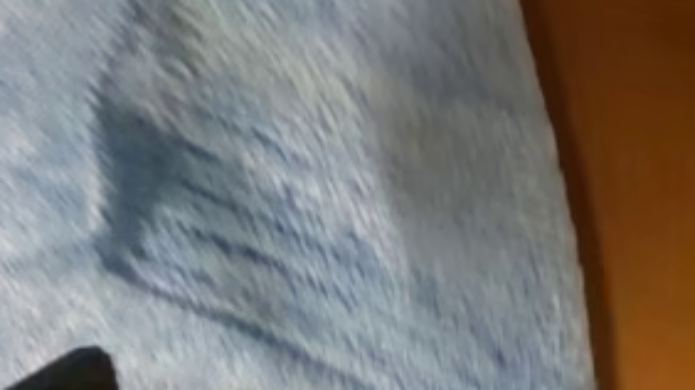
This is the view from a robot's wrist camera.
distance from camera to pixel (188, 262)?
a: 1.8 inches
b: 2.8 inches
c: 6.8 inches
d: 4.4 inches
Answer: c
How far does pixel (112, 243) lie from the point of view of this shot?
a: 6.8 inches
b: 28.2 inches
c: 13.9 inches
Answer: a
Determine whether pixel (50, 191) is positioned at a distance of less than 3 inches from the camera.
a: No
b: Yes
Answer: a
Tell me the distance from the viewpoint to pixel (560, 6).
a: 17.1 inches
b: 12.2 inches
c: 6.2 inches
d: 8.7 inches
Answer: c
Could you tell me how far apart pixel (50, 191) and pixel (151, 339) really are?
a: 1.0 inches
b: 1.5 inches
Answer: b
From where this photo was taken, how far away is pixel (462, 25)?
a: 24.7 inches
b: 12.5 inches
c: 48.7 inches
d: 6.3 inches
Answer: d
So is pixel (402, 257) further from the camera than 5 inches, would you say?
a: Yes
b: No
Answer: a
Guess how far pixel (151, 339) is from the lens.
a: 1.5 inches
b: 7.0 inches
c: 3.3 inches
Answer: b
